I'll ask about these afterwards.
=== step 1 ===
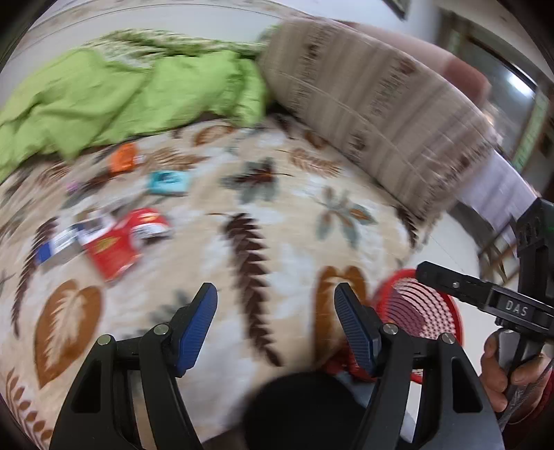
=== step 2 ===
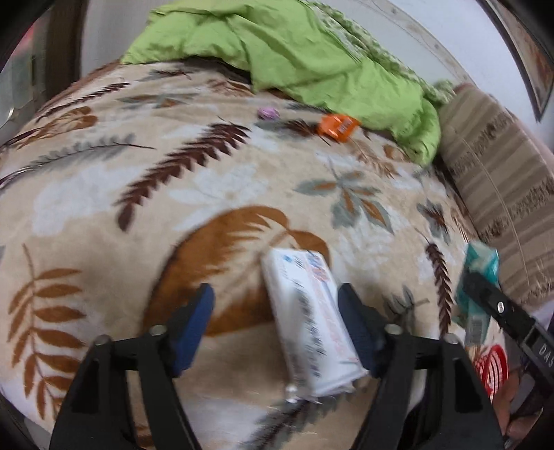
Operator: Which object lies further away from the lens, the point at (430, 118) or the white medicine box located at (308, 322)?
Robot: The point at (430, 118).
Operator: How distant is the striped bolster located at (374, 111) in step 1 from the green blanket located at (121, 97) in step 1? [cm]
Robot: 68 cm.
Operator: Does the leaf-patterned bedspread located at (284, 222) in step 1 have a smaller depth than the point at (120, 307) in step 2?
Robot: No.
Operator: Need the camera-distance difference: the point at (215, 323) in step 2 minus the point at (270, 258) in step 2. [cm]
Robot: -3 cm.
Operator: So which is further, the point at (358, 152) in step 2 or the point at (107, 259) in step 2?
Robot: The point at (358, 152) in step 2.
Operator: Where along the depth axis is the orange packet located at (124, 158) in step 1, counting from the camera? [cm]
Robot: 34 cm.
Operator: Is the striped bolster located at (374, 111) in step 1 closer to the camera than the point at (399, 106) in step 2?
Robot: Yes.
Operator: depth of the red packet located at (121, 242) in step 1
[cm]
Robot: 23 cm.
